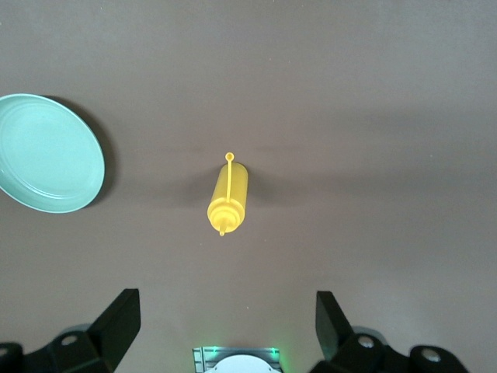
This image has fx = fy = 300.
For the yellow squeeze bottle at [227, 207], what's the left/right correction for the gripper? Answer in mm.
15 mm left
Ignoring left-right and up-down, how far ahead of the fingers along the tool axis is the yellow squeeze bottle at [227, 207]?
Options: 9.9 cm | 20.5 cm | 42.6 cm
20.5 cm
